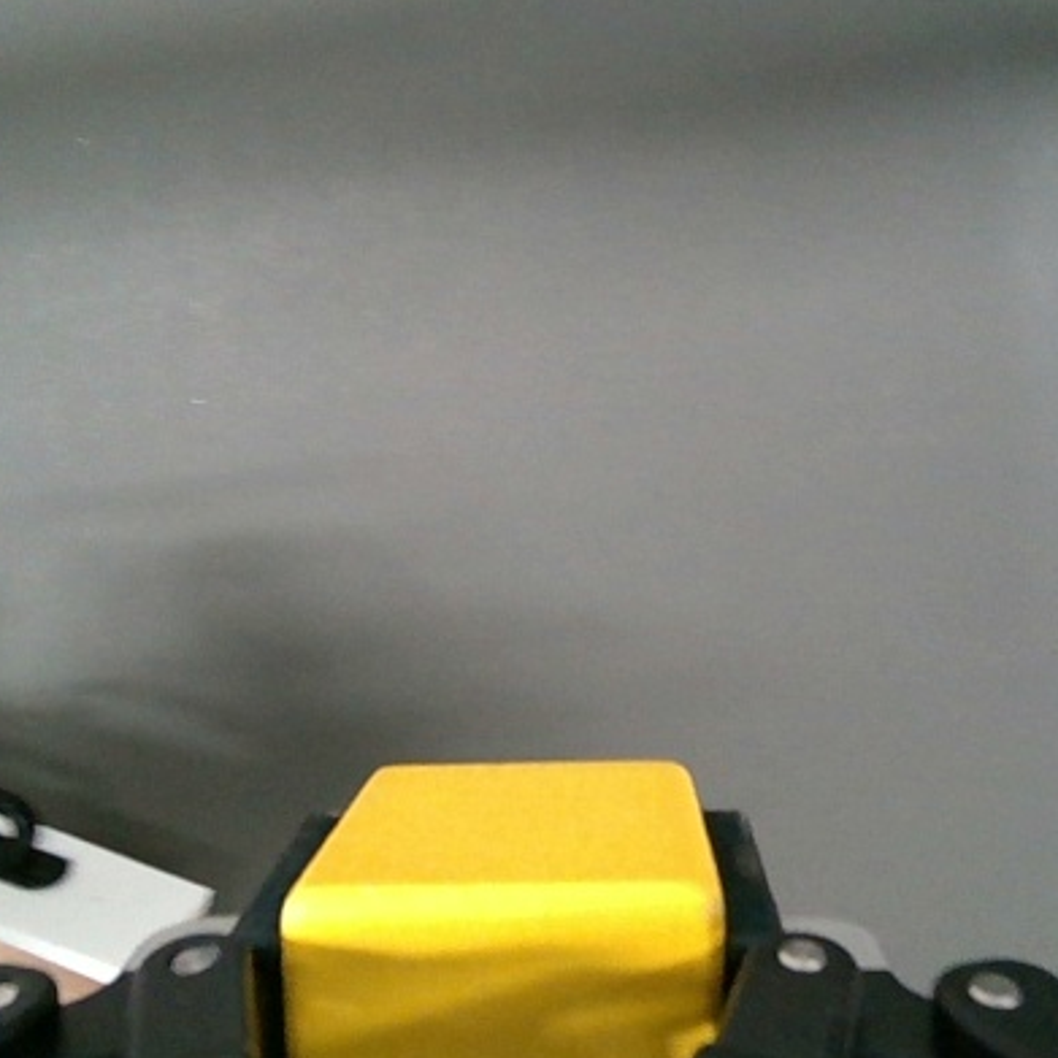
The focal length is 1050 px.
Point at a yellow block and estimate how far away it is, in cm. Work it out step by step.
Position in the image: (501, 926)
Endpoints: (282, 959), (721, 959)
Size in pixels = 721 - 282 = 439 px
Actual size: about 5.4 cm
Distance from the camera = focal length * actual size / size in pixels = 1050 * 5.4 / 439 = 12.9 cm
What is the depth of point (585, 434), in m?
0.580
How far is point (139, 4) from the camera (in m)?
0.578
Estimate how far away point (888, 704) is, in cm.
58.1
